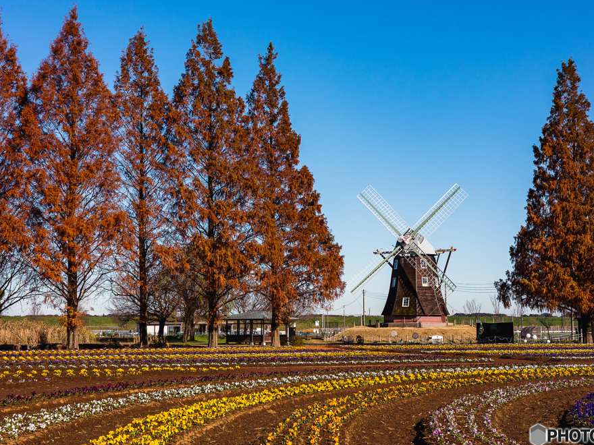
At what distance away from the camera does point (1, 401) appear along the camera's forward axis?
39.8 feet

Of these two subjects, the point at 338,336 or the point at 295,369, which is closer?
the point at 295,369

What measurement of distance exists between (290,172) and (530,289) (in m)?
17.8

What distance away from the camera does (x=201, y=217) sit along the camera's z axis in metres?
30.2

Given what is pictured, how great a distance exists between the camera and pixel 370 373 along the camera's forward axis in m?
17.8

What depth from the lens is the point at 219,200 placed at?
2991cm

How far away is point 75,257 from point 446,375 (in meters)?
18.0

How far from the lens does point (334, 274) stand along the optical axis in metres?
32.8

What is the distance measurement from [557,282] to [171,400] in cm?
3038

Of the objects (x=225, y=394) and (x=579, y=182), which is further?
(x=579, y=182)

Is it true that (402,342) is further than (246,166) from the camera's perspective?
Yes

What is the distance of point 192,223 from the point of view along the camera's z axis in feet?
97.9

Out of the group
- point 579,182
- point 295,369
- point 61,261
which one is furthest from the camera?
point 579,182

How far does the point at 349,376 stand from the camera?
17.2 m

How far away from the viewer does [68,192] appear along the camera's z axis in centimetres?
2699

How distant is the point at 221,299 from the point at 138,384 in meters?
15.8

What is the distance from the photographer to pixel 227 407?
1211cm

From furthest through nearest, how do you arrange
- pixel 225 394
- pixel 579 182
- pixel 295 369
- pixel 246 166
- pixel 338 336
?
pixel 338 336 > pixel 579 182 > pixel 246 166 > pixel 295 369 > pixel 225 394

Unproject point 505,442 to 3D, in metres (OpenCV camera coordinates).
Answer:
(3.21, 3.40, 8.36)

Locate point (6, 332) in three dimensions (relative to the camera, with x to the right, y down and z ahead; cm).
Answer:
(-1694, 644, 3192)

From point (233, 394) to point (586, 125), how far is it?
35643 millimetres

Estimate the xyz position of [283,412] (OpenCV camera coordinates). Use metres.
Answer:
(-0.29, 4.21, 12.01)

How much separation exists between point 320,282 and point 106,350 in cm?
1273
